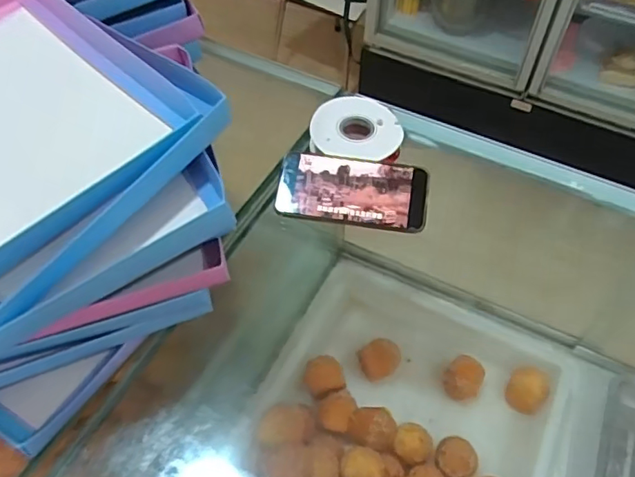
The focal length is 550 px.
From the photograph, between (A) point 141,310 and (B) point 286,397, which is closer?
(A) point 141,310

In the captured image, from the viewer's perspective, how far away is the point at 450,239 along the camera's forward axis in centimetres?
174.8

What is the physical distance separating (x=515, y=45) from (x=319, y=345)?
146.3 cm

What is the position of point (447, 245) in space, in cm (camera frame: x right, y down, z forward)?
(41.9, 2.1, 175.2)

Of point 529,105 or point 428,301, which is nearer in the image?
point 428,301

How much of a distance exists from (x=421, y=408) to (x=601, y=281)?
3.176ft

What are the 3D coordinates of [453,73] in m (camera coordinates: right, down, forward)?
(0.468, -0.565, 1.867)

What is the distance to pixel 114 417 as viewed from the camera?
2.250 feet

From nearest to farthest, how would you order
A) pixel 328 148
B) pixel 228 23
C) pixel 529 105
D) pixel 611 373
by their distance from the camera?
pixel 328 148
pixel 611 373
pixel 529 105
pixel 228 23

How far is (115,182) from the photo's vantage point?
39.9 centimetres

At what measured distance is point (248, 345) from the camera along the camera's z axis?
0.815m

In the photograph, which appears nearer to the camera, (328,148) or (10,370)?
(10,370)

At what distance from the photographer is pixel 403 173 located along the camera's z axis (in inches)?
23.53

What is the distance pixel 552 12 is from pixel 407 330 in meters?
1.141

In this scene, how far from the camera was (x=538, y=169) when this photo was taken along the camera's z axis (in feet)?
2.128

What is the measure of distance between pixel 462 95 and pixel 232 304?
141.2cm

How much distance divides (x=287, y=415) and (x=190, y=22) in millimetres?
478

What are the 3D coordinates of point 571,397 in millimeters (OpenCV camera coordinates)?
(385, 240, 811)

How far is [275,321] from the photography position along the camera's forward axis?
0.844 m

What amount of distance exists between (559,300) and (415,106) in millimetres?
879

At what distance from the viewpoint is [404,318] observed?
2.841 feet

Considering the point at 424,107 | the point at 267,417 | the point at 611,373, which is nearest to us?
the point at 267,417

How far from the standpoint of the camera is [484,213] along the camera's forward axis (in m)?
1.704
